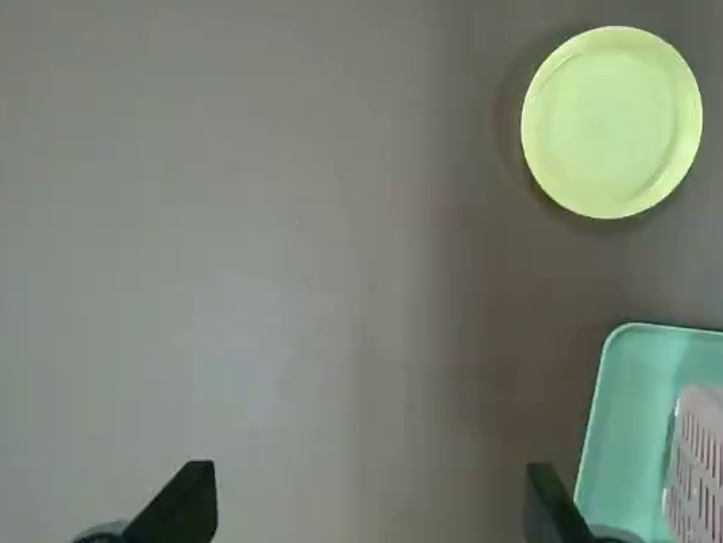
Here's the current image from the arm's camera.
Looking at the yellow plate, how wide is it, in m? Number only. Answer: 0.19
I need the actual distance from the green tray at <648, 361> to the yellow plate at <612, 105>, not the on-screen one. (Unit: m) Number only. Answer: 0.28
